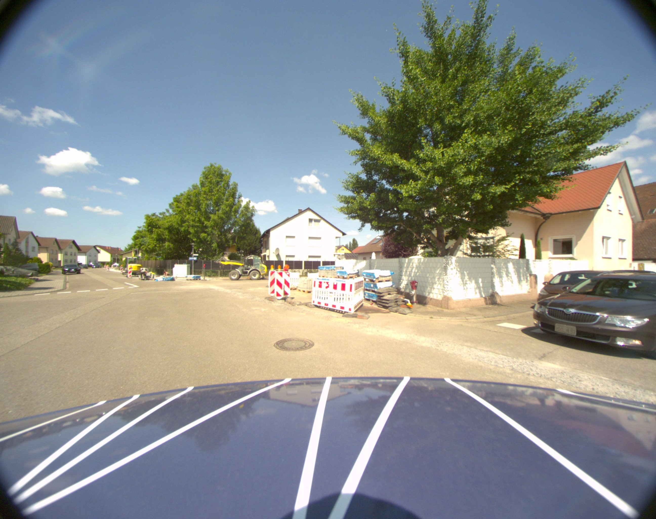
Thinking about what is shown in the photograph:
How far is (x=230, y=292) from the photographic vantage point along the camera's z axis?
44.1ft

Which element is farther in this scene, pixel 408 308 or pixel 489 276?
pixel 489 276

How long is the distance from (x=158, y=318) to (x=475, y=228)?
10.9 m

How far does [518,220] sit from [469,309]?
1098 cm

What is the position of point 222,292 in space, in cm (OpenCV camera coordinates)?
(-626, 176, 1347)

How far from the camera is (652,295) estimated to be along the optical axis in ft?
17.5

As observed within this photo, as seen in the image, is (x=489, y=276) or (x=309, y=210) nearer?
(x=489, y=276)

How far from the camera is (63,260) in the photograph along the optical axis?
78.2 m

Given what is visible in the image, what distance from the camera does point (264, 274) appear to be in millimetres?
23372

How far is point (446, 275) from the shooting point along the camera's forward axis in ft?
27.9

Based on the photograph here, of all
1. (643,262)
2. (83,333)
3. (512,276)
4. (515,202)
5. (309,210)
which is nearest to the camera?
(83,333)

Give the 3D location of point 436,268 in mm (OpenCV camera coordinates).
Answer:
(4175, 242, 8958)

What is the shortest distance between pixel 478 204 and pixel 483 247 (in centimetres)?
740

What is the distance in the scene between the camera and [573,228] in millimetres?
14884

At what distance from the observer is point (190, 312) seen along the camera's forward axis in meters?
7.75

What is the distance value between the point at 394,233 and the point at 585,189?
14329 millimetres

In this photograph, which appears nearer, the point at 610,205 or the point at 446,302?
the point at 446,302

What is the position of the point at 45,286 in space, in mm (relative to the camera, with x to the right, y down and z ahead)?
(-21039, 1827, 17101)

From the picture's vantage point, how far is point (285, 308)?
900cm

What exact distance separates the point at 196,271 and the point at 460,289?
2841 cm

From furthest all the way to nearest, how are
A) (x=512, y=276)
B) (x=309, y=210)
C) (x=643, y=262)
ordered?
(x=309, y=210) > (x=643, y=262) > (x=512, y=276)

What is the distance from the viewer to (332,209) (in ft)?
37.0

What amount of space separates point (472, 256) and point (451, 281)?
7.77 meters
